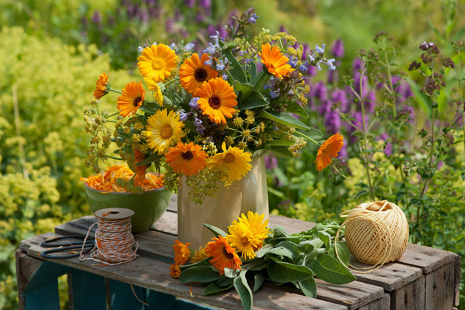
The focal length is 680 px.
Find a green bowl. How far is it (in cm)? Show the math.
Location: (134, 202)
Edges: (85, 197), (165, 209)
Span in the image = √((165 - 85)² + (209 - 197)²) = 81 px
Physical span ≈ 10.5 cm
Depth = focal length × physical span / span in the image = 680 × 10.5 / 81 = 88.1 cm
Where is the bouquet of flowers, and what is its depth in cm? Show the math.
Location: (210, 109)
Edges: (91, 139), (333, 68)
Span in the image = √((333 - 91)² + (139 - 68)²) = 252 px
Physical span ≈ 27.5 cm
Depth = focal length × physical span / span in the image = 680 × 27.5 / 252 = 74.2 cm
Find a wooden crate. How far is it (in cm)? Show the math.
Location: (362, 293)
Edges: (17, 260), (456, 286)
Span in the image = √((456 - 17)² + (286 - 260)²) = 440 px
Physical span ≈ 50.6 cm
Depth = focal length × physical span / span in the image = 680 × 50.6 / 440 = 78.2 cm
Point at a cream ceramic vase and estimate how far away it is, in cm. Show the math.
Location: (221, 206)
Edges: (177, 230), (266, 181)
Span in the image = √((266 - 177)² + (230 - 181)²) = 102 px
Physical span ≈ 11.7 cm
Depth = focal length × physical span / span in the image = 680 × 11.7 / 102 = 78.0 cm
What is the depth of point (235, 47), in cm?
75.4
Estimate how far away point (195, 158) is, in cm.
70.1
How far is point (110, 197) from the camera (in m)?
0.859
